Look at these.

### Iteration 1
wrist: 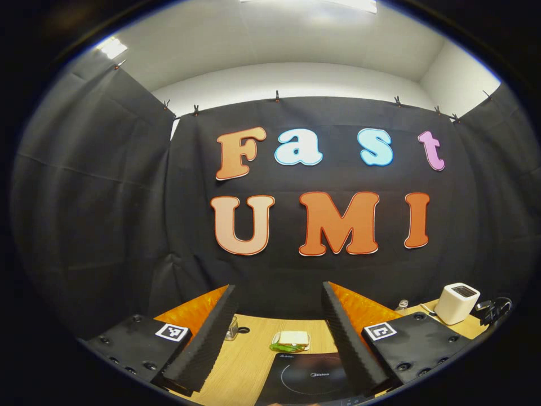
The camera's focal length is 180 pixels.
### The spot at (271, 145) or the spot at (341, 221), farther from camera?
I'd go with the spot at (271, 145).

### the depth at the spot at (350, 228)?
About 660 millimetres from the camera.


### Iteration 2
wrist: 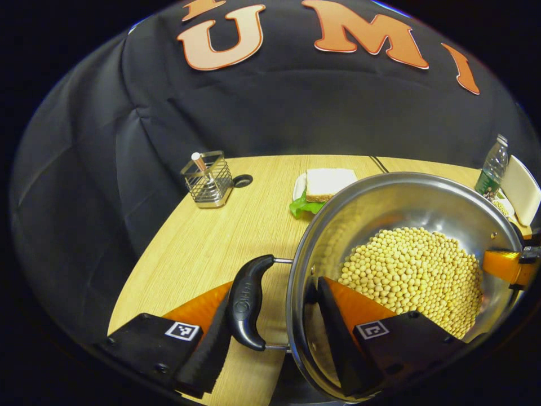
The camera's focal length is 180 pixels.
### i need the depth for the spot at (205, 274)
It's 279 millimetres away.

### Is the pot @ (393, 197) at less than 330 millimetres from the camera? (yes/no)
Yes.

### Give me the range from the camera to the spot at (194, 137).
Looks like 566 millimetres.

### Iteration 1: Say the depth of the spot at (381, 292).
The depth is 592 millimetres.

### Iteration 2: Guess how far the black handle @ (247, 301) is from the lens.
Roughly 96 millimetres from the viewpoint.

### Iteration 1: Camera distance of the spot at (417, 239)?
The depth is 596 millimetres.

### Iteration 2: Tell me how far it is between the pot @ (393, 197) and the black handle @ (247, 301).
180 millimetres or so.

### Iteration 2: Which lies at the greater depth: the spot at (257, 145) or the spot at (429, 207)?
The spot at (257, 145) is farther.

